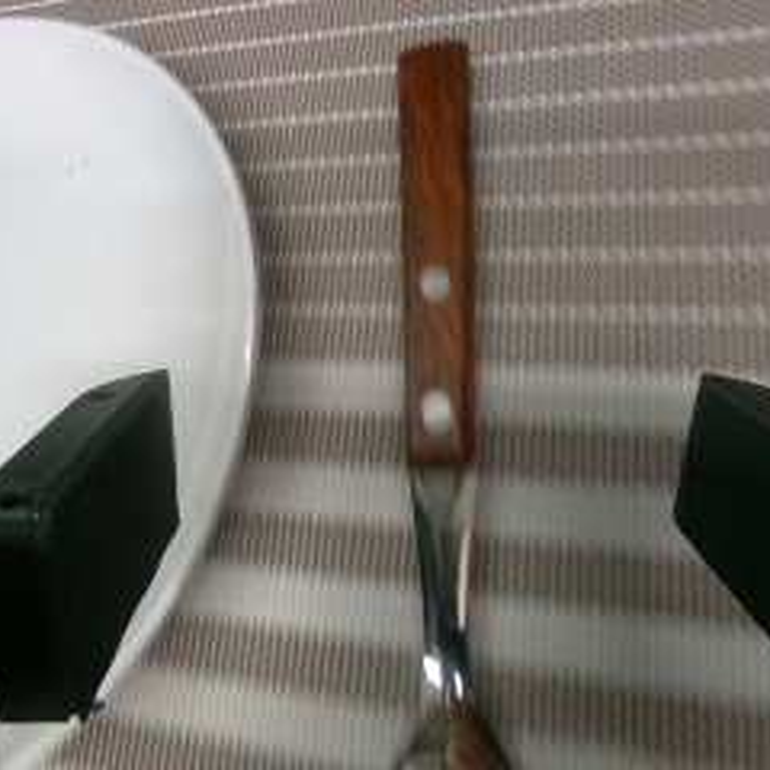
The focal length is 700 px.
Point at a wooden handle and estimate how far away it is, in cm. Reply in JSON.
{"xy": [431, 68], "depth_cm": 15.4}
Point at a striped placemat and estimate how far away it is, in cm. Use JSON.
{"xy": [758, 162], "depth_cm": 13.8}
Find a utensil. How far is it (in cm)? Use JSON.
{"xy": [450, 739], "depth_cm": 12.6}
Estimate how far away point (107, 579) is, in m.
0.078
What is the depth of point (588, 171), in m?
0.148
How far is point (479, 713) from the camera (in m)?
0.126
